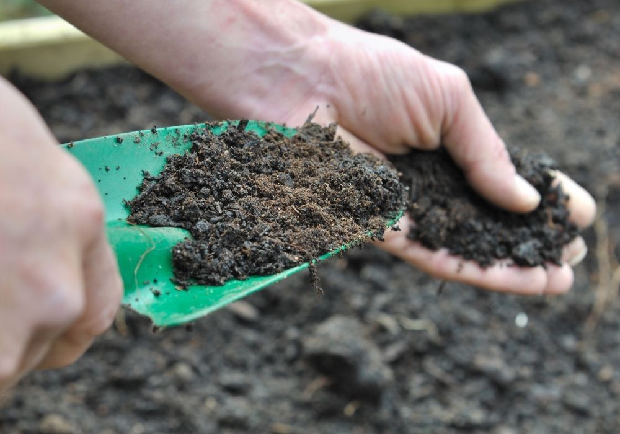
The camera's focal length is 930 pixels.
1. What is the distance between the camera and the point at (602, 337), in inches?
~21.5 inches
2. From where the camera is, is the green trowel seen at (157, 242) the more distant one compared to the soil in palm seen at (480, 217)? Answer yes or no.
No
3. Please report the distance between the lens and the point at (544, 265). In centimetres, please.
~47.4 centimetres
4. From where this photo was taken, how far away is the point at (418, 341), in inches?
~20.8 inches
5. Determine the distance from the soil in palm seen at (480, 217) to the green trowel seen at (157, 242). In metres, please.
~0.180 metres
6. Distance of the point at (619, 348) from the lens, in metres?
~0.543 metres
